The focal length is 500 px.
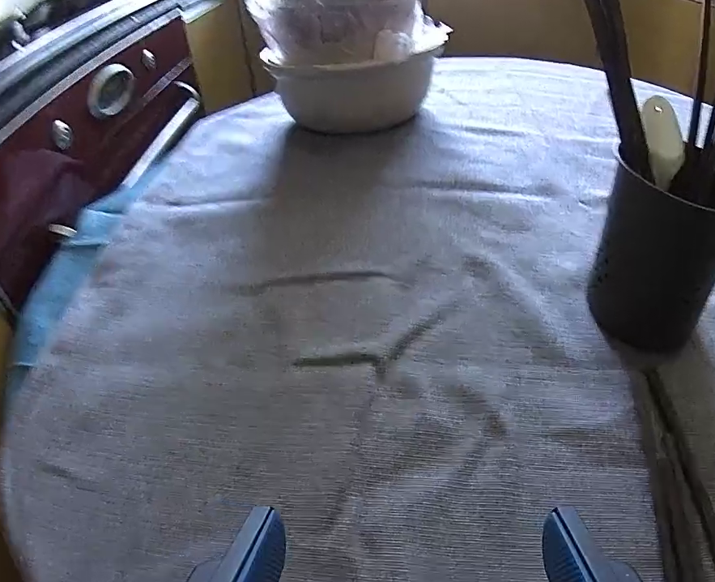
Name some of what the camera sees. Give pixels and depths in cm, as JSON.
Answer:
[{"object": "dark red oven", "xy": [85, 157], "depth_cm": 47.7}, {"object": "white spoon", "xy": [665, 138], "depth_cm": 23.2}, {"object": "white bowl", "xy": [355, 83], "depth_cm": 42.9}, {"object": "grey-clothed round table", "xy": [328, 400], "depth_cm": 25.4}, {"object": "black utensil holder", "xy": [669, 251], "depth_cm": 21.0}]

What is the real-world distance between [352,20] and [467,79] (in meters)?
0.247

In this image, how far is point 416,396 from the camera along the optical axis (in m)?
0.249

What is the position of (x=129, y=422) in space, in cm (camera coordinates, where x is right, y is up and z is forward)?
(-13.4, -7.0, 25.9)

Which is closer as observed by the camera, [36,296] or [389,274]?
[389,274]

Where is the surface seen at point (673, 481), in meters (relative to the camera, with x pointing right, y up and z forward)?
(0.152, -0.086, 0.191)

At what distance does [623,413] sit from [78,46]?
2.009ft

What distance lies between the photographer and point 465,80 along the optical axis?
0.594 m

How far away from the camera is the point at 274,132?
1.704 ft

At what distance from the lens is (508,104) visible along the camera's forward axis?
52.6 centimetres

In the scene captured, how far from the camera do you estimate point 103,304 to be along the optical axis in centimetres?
34.0

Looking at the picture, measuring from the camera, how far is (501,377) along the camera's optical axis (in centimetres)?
25.2

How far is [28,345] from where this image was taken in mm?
319

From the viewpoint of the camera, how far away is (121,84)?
546 millimetres

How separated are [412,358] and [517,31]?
1.102m

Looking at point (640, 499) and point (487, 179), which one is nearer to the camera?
point (640, 499)

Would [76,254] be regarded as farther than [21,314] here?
Yes

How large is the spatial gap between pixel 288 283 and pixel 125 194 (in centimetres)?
24.7
